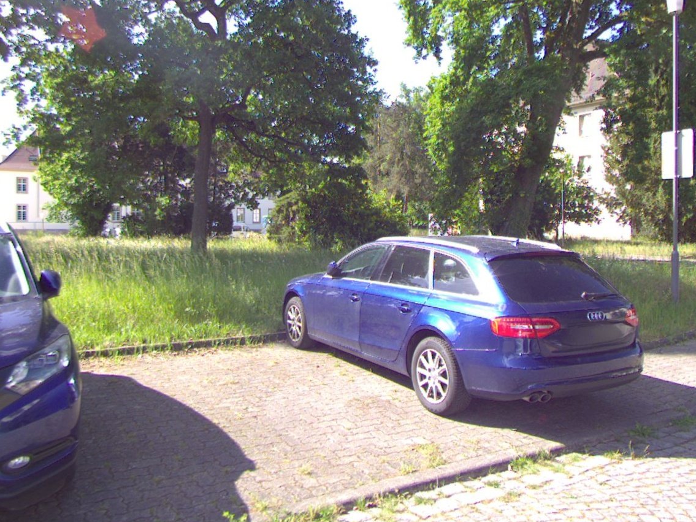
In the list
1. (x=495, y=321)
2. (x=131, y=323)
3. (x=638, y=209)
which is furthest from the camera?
(x=638, y=209)

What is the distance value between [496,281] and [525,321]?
1.22ft

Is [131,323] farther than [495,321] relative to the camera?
Yes

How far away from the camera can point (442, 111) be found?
90.4 ft

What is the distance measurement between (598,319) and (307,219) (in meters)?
24.4

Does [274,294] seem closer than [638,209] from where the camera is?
Yes

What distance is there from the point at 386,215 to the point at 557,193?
18.3m

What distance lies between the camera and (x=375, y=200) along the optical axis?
31203mm

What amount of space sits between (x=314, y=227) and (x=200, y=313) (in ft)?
68.0

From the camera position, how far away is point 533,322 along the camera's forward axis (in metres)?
4.68

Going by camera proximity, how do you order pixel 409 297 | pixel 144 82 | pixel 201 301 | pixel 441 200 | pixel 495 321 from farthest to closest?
pixel 441 200, pixel 144 82, pixel 201 301, pixel 409 297, pixel 495 321

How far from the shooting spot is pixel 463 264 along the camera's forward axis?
4.87 m

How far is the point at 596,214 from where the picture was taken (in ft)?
149

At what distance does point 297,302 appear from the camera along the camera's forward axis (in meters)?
7.58

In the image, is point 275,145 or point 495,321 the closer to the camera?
point 495,321

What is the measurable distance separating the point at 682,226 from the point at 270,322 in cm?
3817

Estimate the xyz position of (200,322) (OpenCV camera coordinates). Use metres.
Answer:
(-1.96, 0.78, 7.97)

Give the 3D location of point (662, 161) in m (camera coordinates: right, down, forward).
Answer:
(5.23, -1.61, 10.25)

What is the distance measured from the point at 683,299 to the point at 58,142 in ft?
63.4

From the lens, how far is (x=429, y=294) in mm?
5253

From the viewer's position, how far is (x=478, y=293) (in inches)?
194

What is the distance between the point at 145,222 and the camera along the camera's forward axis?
42.8 metres

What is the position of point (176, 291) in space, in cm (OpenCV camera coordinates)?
(-245, 42, 857)
